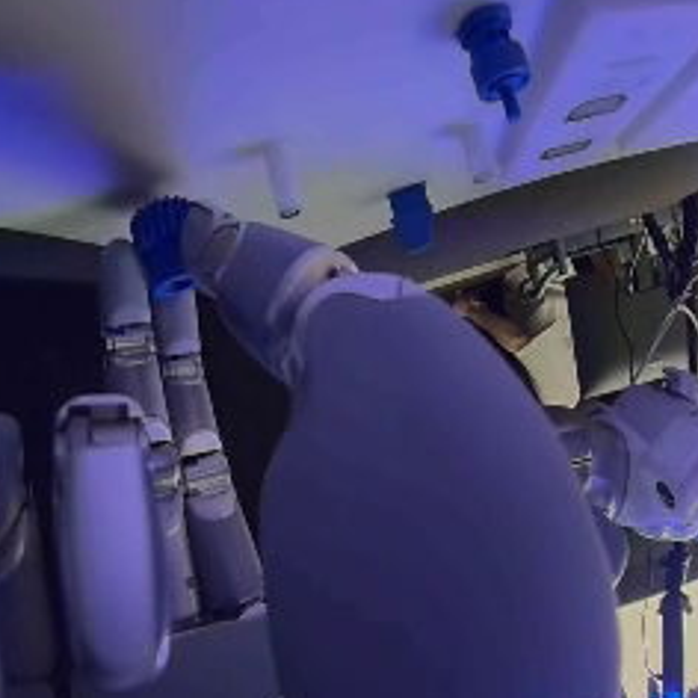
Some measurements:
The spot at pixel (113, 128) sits 81 millimetres from the camera.
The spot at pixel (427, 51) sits 96 millimetres from the camera.
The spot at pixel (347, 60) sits 92 millimetres from the camera.
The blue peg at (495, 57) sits 86 millimetres from the camera.
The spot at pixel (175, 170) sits 112 millimetres from the camera.
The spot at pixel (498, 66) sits 86 millimetres from the camera.
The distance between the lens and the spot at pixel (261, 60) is 82 millimetres.
